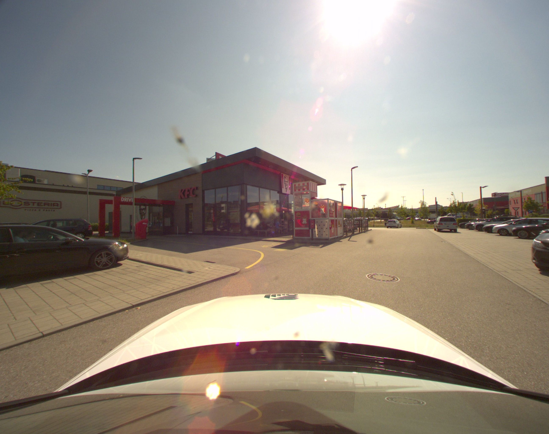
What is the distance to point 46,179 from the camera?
3250 centimetres

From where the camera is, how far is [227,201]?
56.4 ft

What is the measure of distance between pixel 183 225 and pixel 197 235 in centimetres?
228

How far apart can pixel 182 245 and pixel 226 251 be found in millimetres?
3664

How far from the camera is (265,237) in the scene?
50.2 feet

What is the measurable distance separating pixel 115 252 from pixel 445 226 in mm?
28706

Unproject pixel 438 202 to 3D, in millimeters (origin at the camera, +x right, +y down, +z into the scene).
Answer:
(34652, -2792, 44557)

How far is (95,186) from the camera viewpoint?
37.5 meters

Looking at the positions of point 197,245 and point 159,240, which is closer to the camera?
point 197,245

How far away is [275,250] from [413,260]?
546cm

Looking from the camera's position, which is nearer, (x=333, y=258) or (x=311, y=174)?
(x=333, y=258)

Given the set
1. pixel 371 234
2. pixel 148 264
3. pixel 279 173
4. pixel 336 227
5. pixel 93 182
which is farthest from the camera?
pixel 93 182

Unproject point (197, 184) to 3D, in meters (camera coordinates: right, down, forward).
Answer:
(-7.53, -2.85, 19.18)

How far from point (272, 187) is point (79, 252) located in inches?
585

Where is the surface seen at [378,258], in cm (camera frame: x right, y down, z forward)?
(368, 155, 759)

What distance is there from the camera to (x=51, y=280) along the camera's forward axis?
5.18m

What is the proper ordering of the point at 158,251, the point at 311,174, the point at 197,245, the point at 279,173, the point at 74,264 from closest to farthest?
1. the point at 74,264
2. the point at 158,251
3. the point at 197,245
4. the point at 279,173
5. the point at 311,174

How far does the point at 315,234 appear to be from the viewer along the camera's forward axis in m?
13.1

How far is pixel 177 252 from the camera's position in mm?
9317

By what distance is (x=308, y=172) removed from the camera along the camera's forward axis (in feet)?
74.0

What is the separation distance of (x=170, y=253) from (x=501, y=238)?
72.7 feet

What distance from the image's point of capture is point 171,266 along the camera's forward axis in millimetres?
6381

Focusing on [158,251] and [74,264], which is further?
[158,251]
